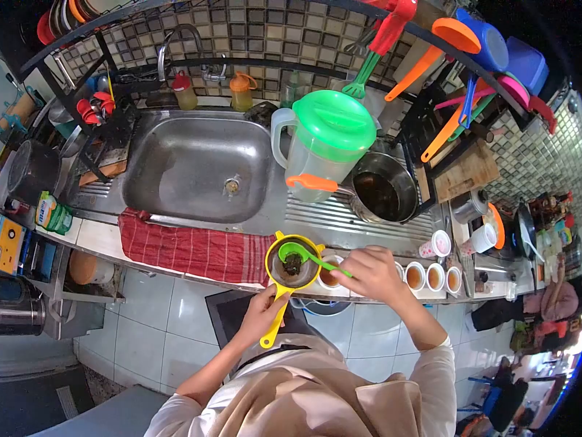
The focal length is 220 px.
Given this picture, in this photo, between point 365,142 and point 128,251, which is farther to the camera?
point 128,251

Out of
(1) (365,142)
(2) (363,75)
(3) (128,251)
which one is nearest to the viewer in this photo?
(2) (363,75)

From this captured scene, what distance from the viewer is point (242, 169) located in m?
0.742

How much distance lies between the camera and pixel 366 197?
2.025 feet

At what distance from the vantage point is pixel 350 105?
37.2 centimetres

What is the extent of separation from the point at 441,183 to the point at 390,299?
0.373 metres

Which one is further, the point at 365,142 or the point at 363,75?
the point at 365,142

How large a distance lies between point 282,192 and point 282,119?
0.802 ft

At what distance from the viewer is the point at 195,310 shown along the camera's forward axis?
1.228 metres

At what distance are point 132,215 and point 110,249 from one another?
11.5 cm

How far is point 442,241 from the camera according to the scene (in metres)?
0.537

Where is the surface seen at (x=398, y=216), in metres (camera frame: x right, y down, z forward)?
(0.317, -0.008, 0.604)

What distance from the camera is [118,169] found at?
21.26 inches

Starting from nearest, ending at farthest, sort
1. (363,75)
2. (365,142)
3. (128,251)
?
(363,75) < (365,142) < (128,251)

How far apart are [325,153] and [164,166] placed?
0.589 m

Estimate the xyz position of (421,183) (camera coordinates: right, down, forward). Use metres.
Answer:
(0.368, -0.099, 0.545)

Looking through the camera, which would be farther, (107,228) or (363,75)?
(107,228)

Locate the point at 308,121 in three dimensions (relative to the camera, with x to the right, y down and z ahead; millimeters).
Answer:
(35, -174, 375)

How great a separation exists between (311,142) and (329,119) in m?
0.056

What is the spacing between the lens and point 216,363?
314 mm

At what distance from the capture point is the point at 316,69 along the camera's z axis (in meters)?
0.560

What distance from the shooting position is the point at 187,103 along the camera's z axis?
64.5 centimetres

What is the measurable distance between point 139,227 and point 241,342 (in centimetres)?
39.4
